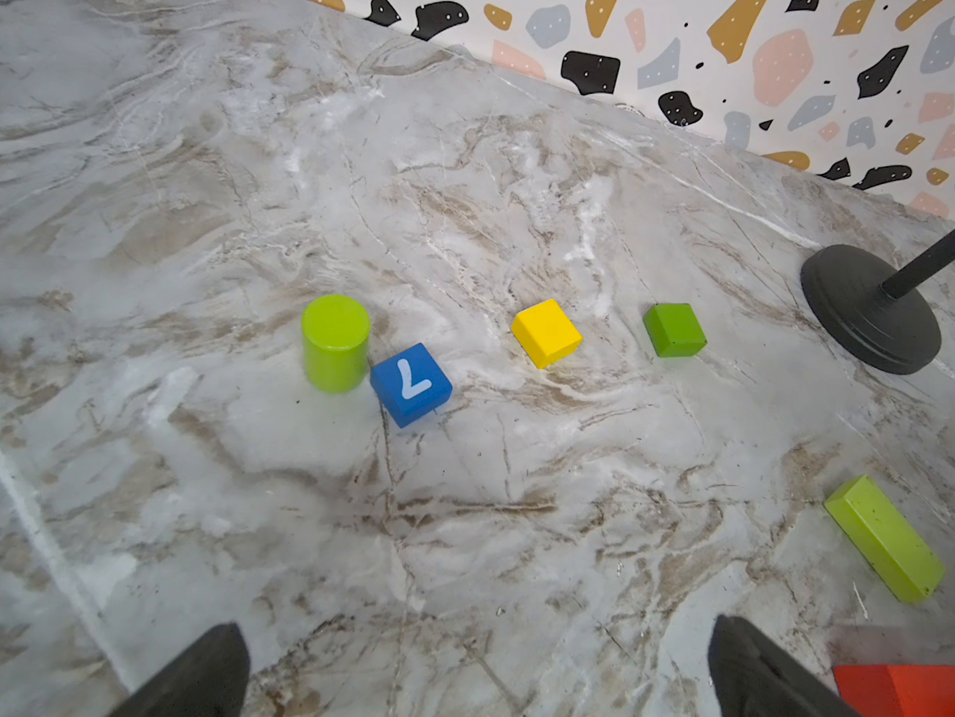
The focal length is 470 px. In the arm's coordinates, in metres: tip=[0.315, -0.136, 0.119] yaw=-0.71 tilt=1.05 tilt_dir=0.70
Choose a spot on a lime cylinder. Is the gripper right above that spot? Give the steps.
Lime cylinder: pixel (334, 321)
Going straight down, the gripper lands at: (403, 681)
Offset right in the picture ≈ -0.046 m
Offset up in the picture ≈ 0.128 m
Picture right, in the arm's axes = (cos(yaw), sin(yaw)) = (cos(-0.71), sin(-0.71)) = (0.758, -0.652)
Picture up, in the arm's axes = (-sin(yaw), cos(yaw)) = (0.652, 0.758)
Move = offset right × picture right + offset up × picture up = -0.046 × (0.758, -0.652) + 0.128 × (0.652, 0.758) = (0.049, 0.127) m
Target = tip + move = (0.315, -0.136) + (0.049, 0.127) = (0.364, -0.009) m
Distance to move = √(0.049² + 0.127²) = 0.136 m
Lined up (within 0.02 m)? 0.136 ≥ 0.02, so no
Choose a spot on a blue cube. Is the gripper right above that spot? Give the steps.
Blue cube: pixel (409, 382)
Going straight down, the gripper lands at: (403, 681)
Offset right in the picture ≈ -0.009 m
Offset up in the picture ≈ 0.118 m
Picture right, in the arm's axes = (cos(yaw), sin(yaw)) = (cos(-0.71), sin(-0.71)) = (0.758, -0.652)
Picture up, in the arm's axes = (-sin(yaw), cos(yaw)) = (0.652, 0.758)
Move = offset right × picture right + offset up × picture up = -0.009 × (0.758, -0.652) + 0.118 × (0.652, 0.758) = (0.070, 0.095) m
Target = tip + move = (0.315, -0.136) + (0.070, 0.095) = (0.385, -0.041) m
Distance to move = √(0.070² + 0.095²) = 0.118 m
Lined up (within 0.02 m)? 0.118 ≥ 0.02, so no
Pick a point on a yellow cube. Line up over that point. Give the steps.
Yellow cube: pixel (548, 335)
Going straight down, the gripper lands at: (403, 681)
Offset right in the picture ≈ 0.067 m
Offset up in the picture ≈ 0.158 m
Picture right, in the arm's axes = (cos(yaw), sin(yaw)) = (cos(-0.71), sin(-0.71)) = (0.758, -0.652)
Picture up, in the arm's axes = (-sin(yaw), cos(yaw)) = (0.652, 0.758)
Move = offset right × picture right + offset up × picture up = 0.067 × (0.758, -0.652) + 0.158 × (0.652, 0.758) = (0.154, 0.076) m
Target = tip + move = (0.315, -0.136) + (0.154, 0.076) = (0.469, -0.060) m
Distance to move = √(0.154² + 0.076²) = 0.172 m
Lined up before moving (within 0.02 m)? 0.172 ≥ 0.02, so no
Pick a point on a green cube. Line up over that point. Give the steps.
Green cube: pixel (678, 338)
Going straight down, the gripper lands at: (403, 681)
Offset right in the picture ≈ 0.156 m
Offset up in the picture ≈ 0.173 m
Picture right, in the arm's axes = (cos(yaw), sin(yaw)) = (cos(-0.71), sin(-0.71)) = (0.758, -0.652)
Picture up, in the arm's axes = (-sin(yaw), cos(yaw)) = (0.652, 0.758)
Move = offset right × picture right + offset up × picture up = 0.156 × (0.758, -0.652) + 0.173 × (0.652, 0.758) = (0.231, 0.029) m
Target = tip + move = (0.315, -0.136) + (0.231, 0.029) = (0.546, -0.107) m
Distance to move = √(0.231² + 0.029²) = 0.233 m
Lined up before moving (within 0.02 m)? 0.233 ≥ 0.02, so no
